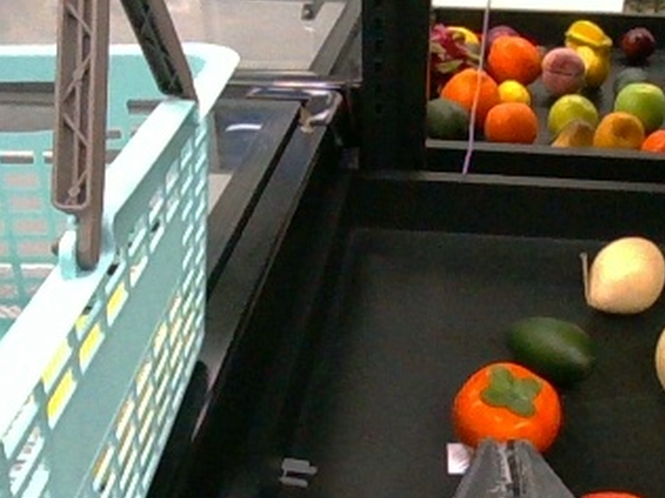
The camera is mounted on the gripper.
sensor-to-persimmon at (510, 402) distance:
64.4 centimeters.
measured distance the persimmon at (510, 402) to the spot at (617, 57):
113.8 centimeters.
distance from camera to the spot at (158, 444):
43.1 centimeters.
